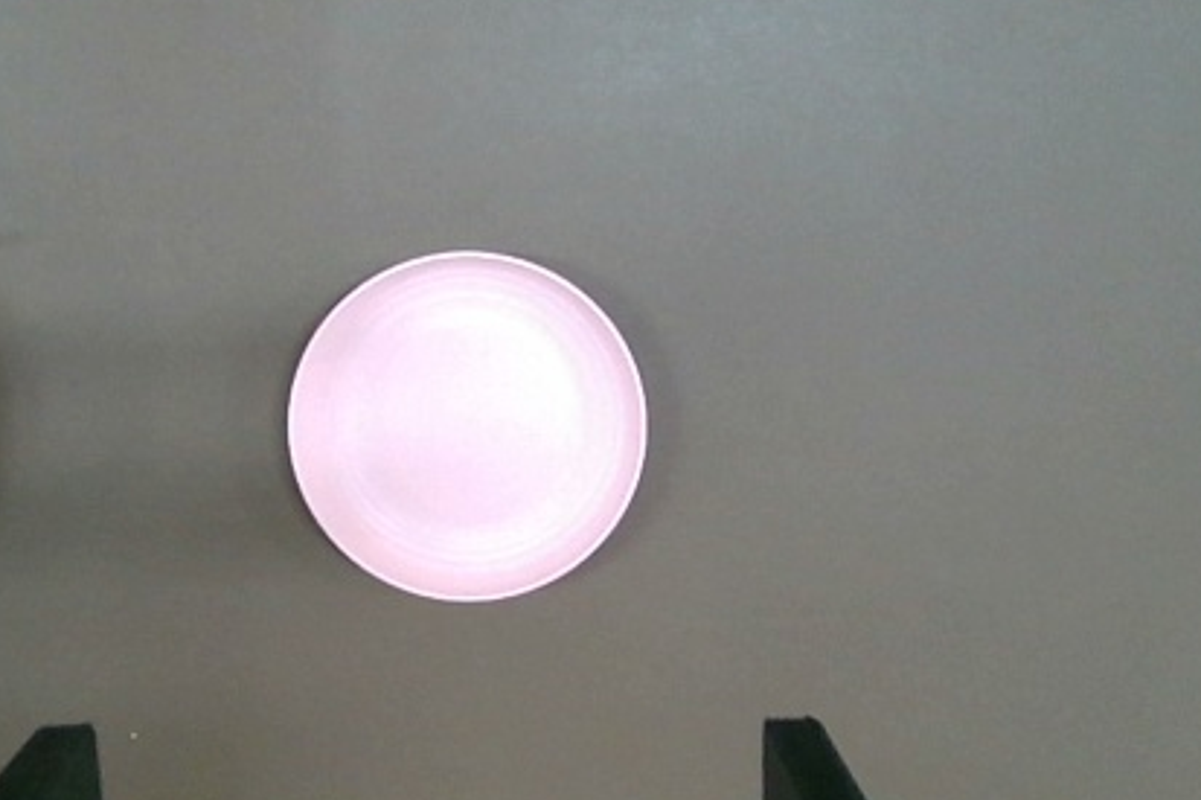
Estimate the camera's range to the pink plate. (Unit: metres) Leave out the unit.
0.634
How broad is the pink plate? (Unit: metres) Leave out the unit.
0.196
